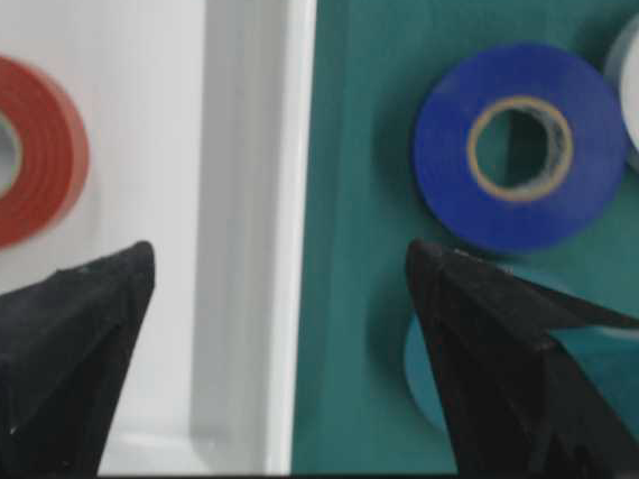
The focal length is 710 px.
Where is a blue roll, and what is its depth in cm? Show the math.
Pixel: (545, 82)
Edge pixels: (424, 198), (614, 95)
Apparent size = √((614 - 424)² + (198 - 95)²) = 216 px
Physical size ≈ 7.5 cm
Depth = focal length × physical size / apparent size = 710 × 7.5 / 216 = 24.7 cm
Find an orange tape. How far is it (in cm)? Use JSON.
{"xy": [45, 118], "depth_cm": 25.5}
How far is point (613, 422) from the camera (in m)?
0.089
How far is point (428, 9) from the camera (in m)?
0.268
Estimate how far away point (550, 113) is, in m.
0.254
